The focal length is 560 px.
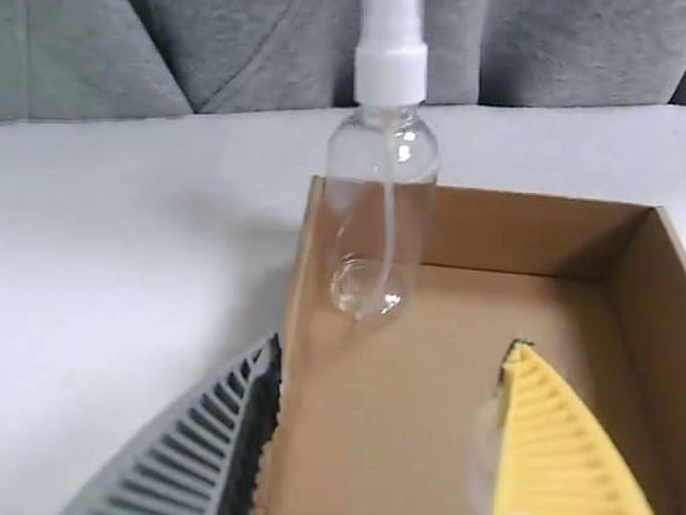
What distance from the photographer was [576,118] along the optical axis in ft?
1.357

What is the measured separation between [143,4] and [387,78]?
211 mm

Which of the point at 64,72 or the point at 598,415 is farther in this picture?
the point at 64,72

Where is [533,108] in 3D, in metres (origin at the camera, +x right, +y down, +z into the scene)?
(0.139, -0.109, 0.420)

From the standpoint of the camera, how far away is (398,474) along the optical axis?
8.42 inches

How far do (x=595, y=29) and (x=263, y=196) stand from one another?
236mm

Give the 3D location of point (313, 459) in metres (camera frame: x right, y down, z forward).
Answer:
(-0.011, 0.078, 0.216)

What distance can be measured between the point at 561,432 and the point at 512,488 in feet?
0.052

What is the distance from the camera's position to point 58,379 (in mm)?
235

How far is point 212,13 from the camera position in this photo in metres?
0.339

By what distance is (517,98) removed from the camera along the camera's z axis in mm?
413

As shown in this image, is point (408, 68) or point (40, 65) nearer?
point (408, 68)

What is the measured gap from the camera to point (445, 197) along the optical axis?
264 mm

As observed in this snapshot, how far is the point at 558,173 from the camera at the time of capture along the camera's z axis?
36.4cm

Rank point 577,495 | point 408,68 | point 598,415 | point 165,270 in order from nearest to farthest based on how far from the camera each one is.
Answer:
1. point 577,495
2. point 408,68
3. point 598,415
4. point 165,270

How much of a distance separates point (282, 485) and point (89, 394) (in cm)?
9.0

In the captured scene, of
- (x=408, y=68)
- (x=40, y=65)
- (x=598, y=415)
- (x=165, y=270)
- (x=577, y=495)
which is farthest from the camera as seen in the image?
(x=40, y=65)

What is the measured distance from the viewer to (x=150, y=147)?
1.173 feet

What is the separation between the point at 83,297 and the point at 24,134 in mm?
155

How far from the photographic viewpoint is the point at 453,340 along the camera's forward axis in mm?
262

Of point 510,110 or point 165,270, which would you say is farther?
point 510,110

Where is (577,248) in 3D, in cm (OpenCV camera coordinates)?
(11.4, -0.4, 27.8)

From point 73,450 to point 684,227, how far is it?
33.6 cm
